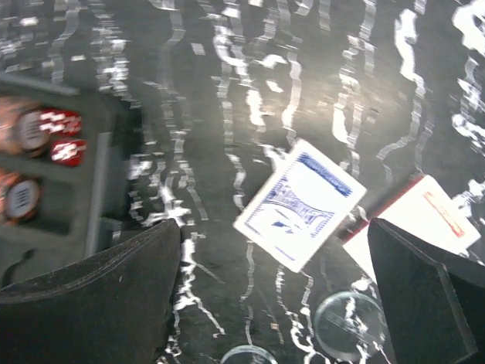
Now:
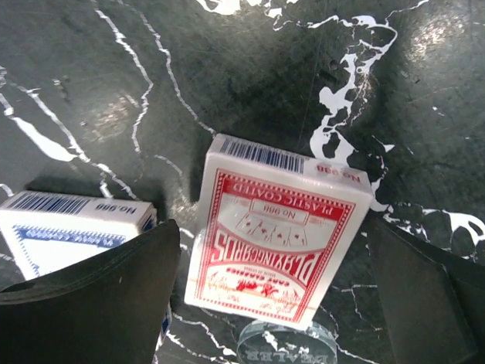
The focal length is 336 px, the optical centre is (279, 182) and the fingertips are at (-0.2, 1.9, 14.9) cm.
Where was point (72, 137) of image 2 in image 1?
[356, 133]
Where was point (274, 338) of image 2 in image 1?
[353, 307]
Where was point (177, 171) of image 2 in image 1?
[389, 179]
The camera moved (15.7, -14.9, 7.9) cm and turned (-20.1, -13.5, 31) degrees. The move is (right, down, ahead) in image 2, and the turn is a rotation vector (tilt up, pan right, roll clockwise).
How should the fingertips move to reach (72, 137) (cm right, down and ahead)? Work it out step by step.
In image 1: (356, 133)
Lens distortion: small
Without the rotation = (356, 133) rotated by (20.1, 13.5, -31) degrees = (379, -71)
Parallax in x = 379 - 72 = 307 px
Pixels from centre = 379 - 279 = 100 px
Depth = (focal length * move right - pixels from centre * move ahead) / parallax = (336 * 15.7 - 100 * 7.9) / 307 = (5275.2 - 790) / 307 = 4485.2 / 307 = 14.6 cm
Right of the camera = (x - centre x) * depth / focal length = (72 - 279) * 14.6 / 336 = -9.0 cm
Down from the camera = (y - centre y) * depth / focal length = (137 - 182) * 14.6 / 336 = -2.0 cm
Offset = (right, down, depth) - fingertips = (-9.0, -2.0, 14.6) - (-0.2, 1.9, 14.9) = (-8.8, -3.9, -0.3) cm
Between the fingers? no
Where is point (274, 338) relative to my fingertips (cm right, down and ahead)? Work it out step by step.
In image 1: (353, 307)
Lens distortion: small
Without the rotation = (353, 307) rotated by (20.1, 13.5, -31) degrees = (461, 115)
Parallax in y = 115 - 338 = -223 px
Pixels from centre = 115 - 182 = -67 px
Depth = (focal length * move down - pixels from centre * move ahead) / parallax = (336 * (-14.9) - (-67) * 7.9) / (-223) = (-5006.4 - (-529.3)) / (-223) = -4477.1 / (-223) = 20.1 cm
Right of the camera = (x - centre x) * depth / focal length = (274 - 279) * 20.1 / 336 = -0.3 cm
Down from the camera = (y - centre y) * depth / focal length = (338 - 182) * 20.1 / 336 = 9.3 cm
Offset = (right, down, depth) - fingertips = (-0.3, 9.3, 20.1) - (-0.2, 1.9, 14.9) = (-0.1, 7.4, 5.2) cm
Between the fingers? no
